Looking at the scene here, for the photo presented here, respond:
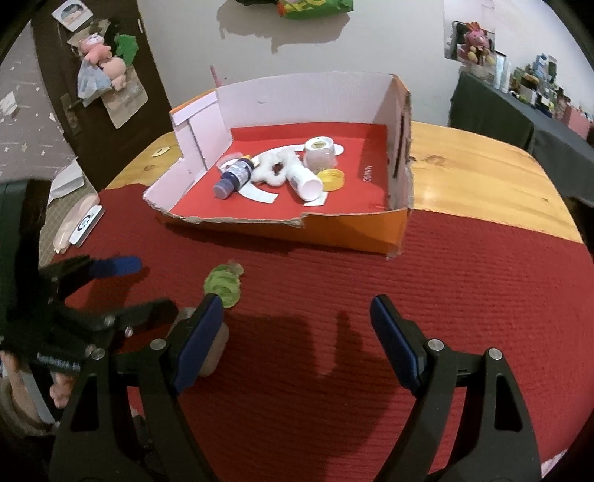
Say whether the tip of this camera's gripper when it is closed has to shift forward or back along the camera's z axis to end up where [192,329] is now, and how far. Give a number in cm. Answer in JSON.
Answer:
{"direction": "back", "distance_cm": 4.9}

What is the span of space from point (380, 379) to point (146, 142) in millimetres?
1676

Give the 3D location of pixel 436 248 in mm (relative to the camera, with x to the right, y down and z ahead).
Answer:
(127, 11, 178)

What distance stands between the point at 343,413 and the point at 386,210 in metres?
0.174

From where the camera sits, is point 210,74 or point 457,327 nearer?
point 457,327

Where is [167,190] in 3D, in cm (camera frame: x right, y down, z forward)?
(-16.5, -6.0, 25.8)

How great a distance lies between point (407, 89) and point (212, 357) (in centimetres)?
24.8

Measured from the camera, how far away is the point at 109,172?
977 millimetres

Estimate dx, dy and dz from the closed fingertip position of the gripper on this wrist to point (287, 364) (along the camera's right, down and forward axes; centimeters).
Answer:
(-0.7, 5.2, 1.1)

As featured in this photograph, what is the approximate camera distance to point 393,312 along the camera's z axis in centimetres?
9.2

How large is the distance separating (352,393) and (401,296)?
81mm

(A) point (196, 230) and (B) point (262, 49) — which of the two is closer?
(A) point (196, 230)

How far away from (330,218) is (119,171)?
4.822 feet

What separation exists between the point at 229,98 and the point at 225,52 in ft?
3.601

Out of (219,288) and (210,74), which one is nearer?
(219,288)

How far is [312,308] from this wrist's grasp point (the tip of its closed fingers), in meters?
0.041

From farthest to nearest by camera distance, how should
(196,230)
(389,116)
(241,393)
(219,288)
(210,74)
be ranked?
(210,74) > (389,116) > (196,230) > (219,288) > (241,393)

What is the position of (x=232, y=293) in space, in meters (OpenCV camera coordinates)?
(-0.047, 0.043, 0.163)

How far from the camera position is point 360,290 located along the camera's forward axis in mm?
167

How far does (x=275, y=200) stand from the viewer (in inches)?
9.66

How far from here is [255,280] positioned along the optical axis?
188 millimetres

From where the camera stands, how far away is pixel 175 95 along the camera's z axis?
1.235m

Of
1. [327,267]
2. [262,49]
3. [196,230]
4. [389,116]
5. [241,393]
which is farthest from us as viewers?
[262,49]

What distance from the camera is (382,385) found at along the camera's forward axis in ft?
0.390

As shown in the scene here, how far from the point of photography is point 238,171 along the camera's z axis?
10.12 inches

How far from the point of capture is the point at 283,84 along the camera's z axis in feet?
0.912

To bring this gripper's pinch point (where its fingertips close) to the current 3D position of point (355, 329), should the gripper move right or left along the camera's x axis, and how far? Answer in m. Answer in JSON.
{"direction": "right", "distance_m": 0.041}
